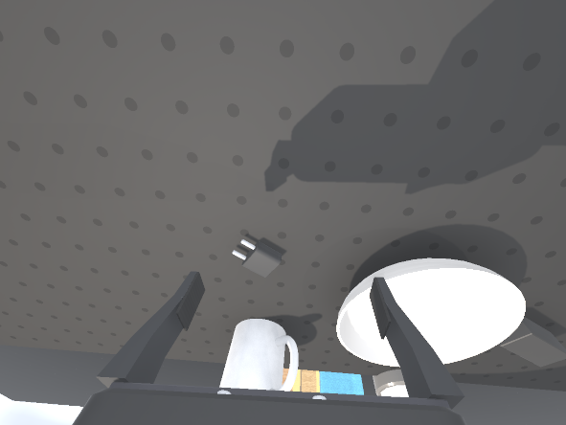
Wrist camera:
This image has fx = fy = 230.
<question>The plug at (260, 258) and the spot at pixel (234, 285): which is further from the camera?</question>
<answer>The spot at pixel (234, 285).</answer>
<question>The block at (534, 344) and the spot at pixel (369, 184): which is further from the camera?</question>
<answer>The block at (534, 344).</answer>
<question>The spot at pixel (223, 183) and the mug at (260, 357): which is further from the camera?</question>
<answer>The mug at (260, 357).</answer>
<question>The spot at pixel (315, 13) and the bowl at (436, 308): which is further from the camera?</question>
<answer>The bowl at (436, 308).</answer>
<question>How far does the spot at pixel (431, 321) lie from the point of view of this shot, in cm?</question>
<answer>Approx. 27.7 centimetres.</answer>
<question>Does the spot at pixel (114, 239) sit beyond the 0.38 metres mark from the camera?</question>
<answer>Nope.</answer>
